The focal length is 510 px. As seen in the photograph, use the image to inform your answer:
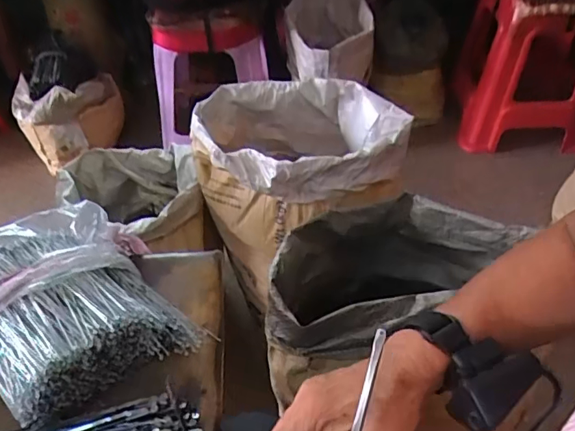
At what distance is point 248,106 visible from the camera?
1092mm

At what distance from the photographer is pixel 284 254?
72.6cm

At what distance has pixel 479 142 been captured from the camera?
2.44 metres

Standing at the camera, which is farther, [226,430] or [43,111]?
[43,111]

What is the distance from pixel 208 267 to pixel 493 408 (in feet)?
1.17

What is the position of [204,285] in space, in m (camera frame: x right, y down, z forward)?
(-0.097, 0.083, 0.589)

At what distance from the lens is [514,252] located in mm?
423

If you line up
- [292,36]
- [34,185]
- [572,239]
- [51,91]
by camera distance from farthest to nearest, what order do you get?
[34,185]
[292,36]
[51,91]
[572,239]

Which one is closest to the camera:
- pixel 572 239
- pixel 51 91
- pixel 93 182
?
pixel 572 239

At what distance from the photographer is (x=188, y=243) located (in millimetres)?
1019

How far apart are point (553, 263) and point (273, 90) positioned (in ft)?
2.50

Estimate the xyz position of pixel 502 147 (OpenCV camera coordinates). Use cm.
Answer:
(100.4, -31.8, 244.7)

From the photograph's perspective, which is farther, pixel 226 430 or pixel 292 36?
pixel 292 36

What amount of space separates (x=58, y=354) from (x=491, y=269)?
1.213ft

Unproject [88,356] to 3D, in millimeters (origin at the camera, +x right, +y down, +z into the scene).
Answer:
(-177, 125, 439)

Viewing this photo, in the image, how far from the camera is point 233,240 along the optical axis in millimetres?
1010

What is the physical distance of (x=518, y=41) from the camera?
2009mm

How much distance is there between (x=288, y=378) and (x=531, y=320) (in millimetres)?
358

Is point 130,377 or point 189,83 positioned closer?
point 130,377

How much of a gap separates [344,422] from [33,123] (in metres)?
1.65

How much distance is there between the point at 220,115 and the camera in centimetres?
111.8

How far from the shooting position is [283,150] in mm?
1227

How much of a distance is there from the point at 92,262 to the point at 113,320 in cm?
8.3
